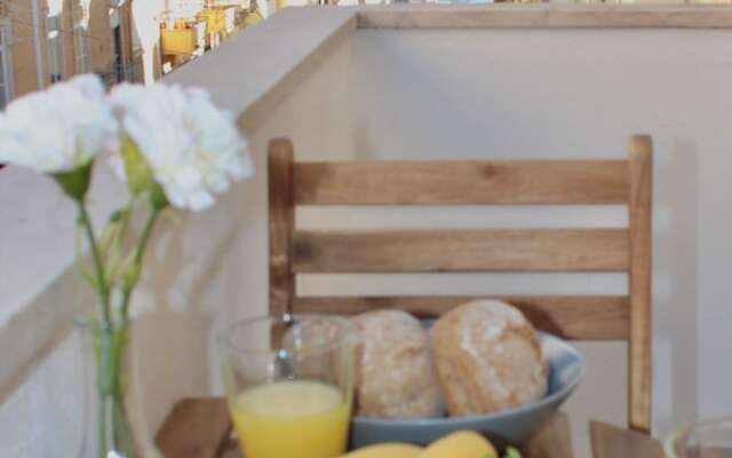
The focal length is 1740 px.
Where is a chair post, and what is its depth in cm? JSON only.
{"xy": [639, 284], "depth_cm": 169.1}
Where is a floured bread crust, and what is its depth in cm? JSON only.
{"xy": [487, 358], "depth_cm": 140.6}
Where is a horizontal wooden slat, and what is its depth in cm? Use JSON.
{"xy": [461, 183], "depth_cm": 172.2}
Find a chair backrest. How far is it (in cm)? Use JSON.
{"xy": [478, 243], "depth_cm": 174.2}
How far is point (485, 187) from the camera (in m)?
1.718
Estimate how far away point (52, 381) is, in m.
1.276
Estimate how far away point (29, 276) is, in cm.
123.1
